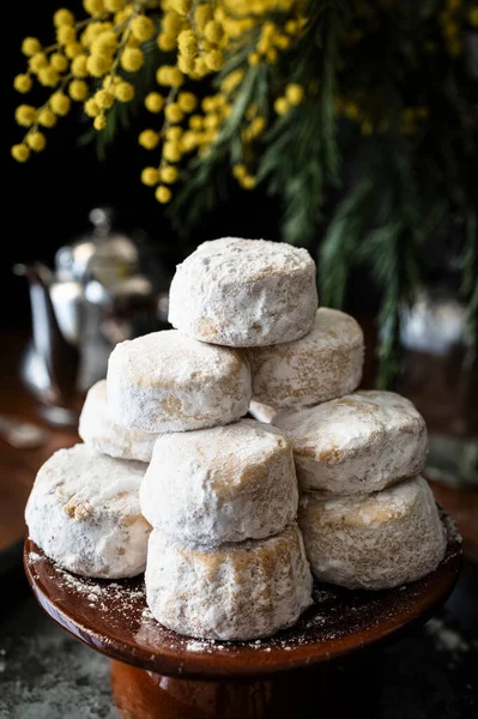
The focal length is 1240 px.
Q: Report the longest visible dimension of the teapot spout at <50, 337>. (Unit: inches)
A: about 3.2 inches
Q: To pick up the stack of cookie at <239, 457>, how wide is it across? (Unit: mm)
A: about 132 millimeters
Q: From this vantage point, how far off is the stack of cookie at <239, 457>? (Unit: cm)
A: about 44.0 centimeters
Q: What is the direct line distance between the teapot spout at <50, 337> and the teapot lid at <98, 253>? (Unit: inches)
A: about 2.5 inches
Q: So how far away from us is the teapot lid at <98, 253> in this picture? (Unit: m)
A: about 0.723 meters
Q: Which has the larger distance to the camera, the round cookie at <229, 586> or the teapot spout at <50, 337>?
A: the teapot spout
